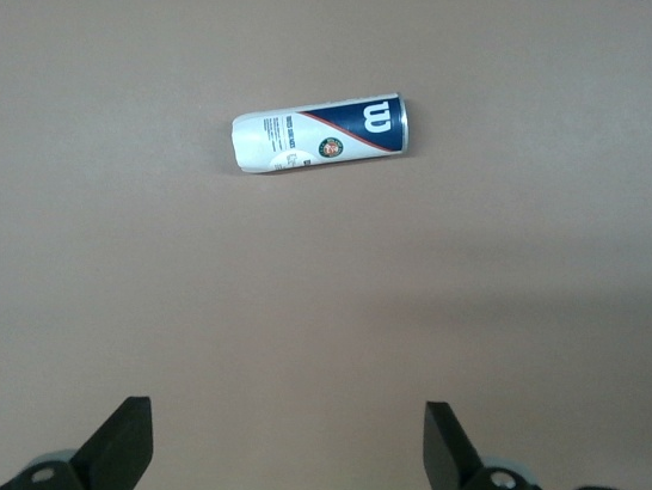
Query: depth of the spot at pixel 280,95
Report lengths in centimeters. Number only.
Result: 61.9
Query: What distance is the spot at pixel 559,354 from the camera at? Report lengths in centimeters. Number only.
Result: 66.4
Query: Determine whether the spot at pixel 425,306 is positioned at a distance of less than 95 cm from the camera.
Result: yes
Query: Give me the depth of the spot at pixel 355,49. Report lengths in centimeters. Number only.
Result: 61.1
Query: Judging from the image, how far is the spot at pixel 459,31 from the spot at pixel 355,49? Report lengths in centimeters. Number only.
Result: 13.7
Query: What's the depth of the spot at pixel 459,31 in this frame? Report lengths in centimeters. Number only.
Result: 60.8
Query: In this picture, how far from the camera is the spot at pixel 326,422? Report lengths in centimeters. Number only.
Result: 67.8
